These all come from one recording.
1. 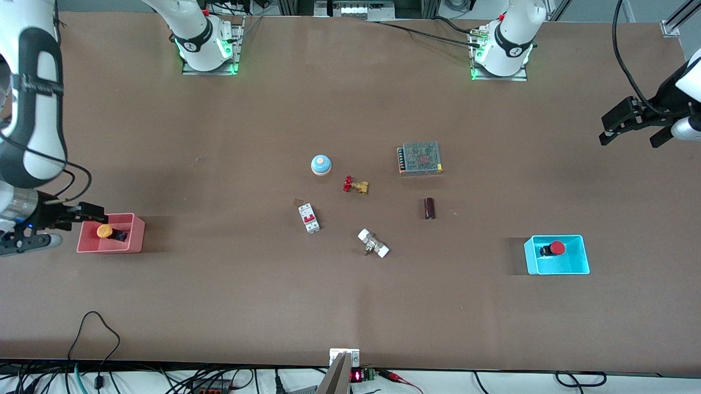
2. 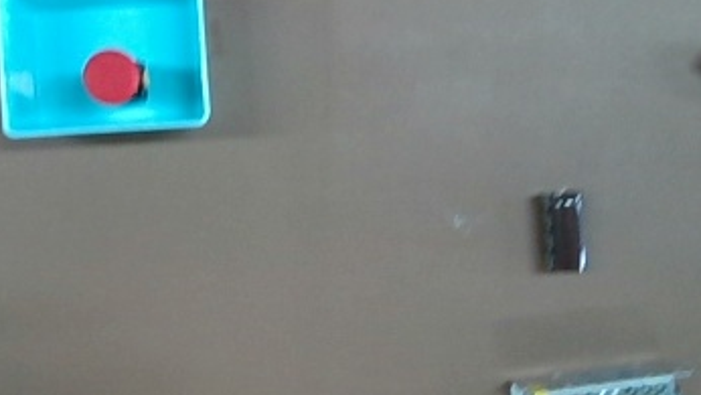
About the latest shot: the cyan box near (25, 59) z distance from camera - 59.0 cm.
